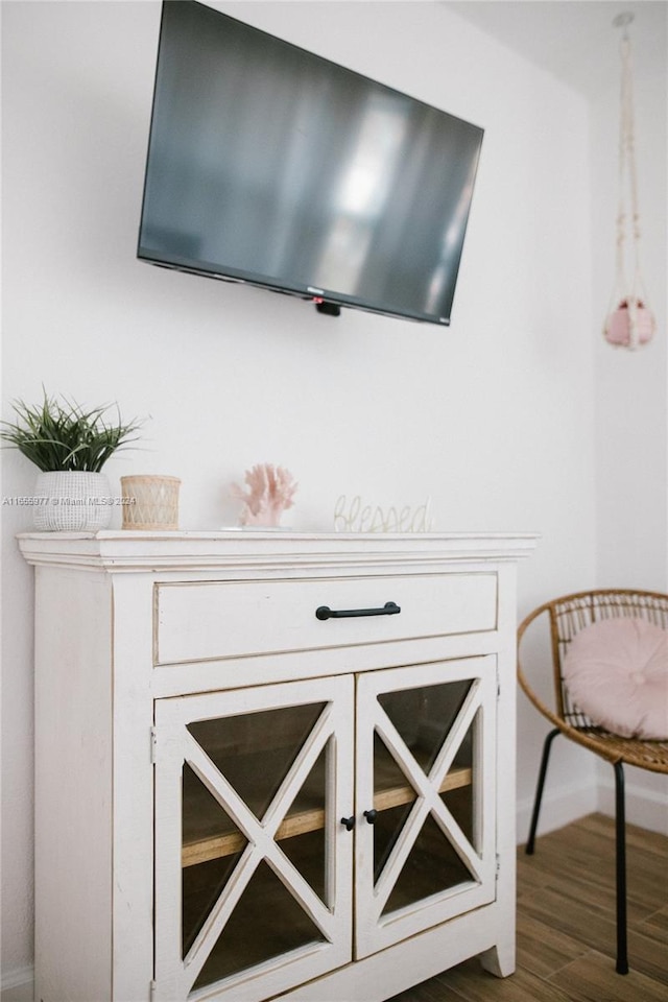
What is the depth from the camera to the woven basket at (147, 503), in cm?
130.5
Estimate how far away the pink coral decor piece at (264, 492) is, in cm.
159.3
